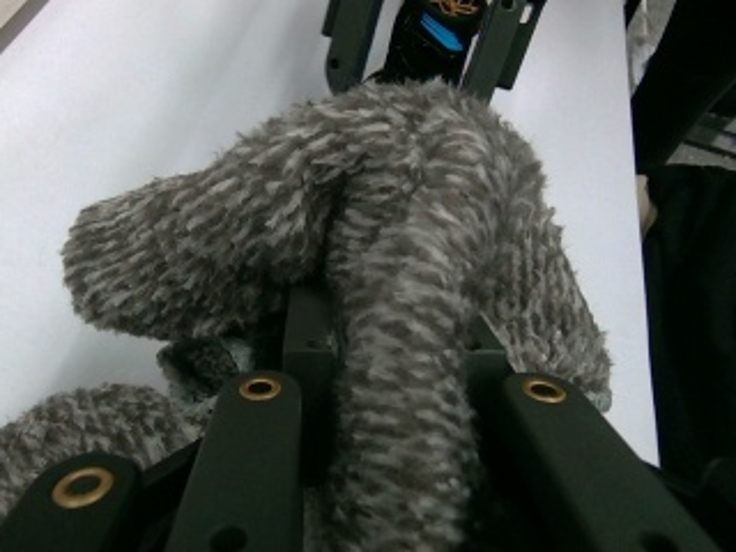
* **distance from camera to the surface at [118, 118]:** 193 mm
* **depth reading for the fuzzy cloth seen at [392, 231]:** 80 mm
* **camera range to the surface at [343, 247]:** 85 mm
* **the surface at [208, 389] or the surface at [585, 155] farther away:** the surface at [585, 155]
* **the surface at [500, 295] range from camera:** 95 mm
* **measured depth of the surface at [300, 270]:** 91 mm
